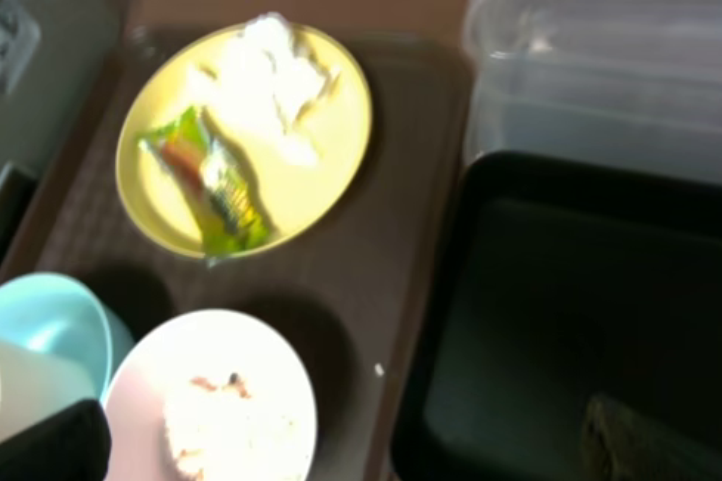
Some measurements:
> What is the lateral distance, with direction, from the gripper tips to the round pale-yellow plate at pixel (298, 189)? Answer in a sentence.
That's 2.6cm left.
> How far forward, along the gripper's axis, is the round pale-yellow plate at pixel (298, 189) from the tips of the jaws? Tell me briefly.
24.3cm along the approach axis.
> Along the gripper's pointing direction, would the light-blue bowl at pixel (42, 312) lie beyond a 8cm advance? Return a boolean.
True
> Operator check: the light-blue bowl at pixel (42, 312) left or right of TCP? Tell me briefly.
Left, as far as I can tell.
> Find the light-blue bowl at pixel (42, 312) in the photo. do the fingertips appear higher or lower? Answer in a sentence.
The fingertips are lower in the photo.
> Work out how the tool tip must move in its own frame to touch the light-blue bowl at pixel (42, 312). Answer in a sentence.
Move the gripper 19.5cm left, 8.8cm down and 19.9cm forward.
